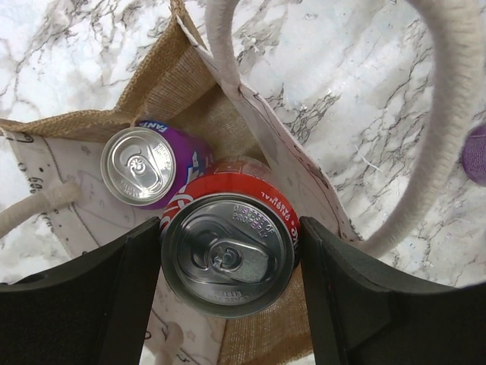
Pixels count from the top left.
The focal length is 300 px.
Is the red cola can at pixel (x=230, y=227) small enough across to fit a 2.5 cm opening? (Y/N) Answer: N
From where this photo was taken, how far away is the red cola can at pixel (x=230, y=227)? Answer: Roughly 11.7 cm
Find the distance between the canvas bag at pixel (x=171, y=89) and the purple can at pixel (x=150, y=159). Answer: Roughly 5.1 cm
